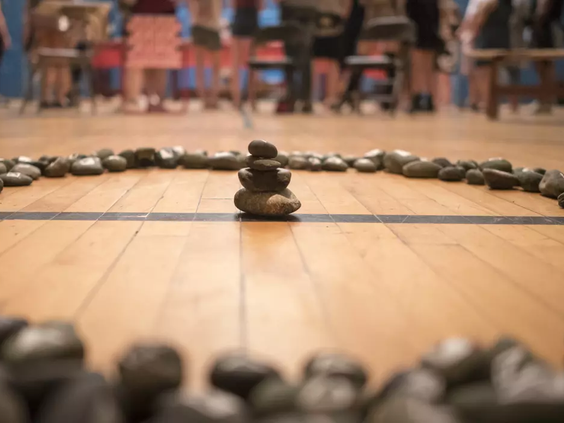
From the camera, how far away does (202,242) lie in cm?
149

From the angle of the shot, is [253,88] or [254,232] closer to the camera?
[254,232]

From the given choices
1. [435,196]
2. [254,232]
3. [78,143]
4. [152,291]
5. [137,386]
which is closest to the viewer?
[137,386]

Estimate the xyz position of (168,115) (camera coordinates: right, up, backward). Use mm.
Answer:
(-1211, 1022, -6845)

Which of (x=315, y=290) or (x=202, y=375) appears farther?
(x=315, y=290)

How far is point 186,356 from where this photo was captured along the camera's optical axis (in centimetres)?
88

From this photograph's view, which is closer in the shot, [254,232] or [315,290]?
[315,290]

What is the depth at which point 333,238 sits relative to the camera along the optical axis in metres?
1.56

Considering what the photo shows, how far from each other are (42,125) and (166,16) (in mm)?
2154

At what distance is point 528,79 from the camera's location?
14.2m

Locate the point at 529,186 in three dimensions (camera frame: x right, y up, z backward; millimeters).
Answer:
(867, 87, -2311)

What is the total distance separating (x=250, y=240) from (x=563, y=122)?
594 centimetres

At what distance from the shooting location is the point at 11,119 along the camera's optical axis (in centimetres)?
590

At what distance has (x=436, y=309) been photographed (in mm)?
1084

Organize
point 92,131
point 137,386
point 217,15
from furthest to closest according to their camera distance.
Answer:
point 217,15
point 92,131
point 137,386

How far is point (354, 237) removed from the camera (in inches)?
61.8

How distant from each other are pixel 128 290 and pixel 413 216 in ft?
3.16

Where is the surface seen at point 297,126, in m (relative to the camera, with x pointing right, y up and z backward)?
(0.12, 0.71, -5.43)

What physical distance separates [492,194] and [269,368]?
167cm

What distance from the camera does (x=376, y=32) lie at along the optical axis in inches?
279

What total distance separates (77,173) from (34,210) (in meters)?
0.72

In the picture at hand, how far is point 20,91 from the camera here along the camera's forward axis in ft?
45.9

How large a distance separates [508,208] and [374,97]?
19.1 feet
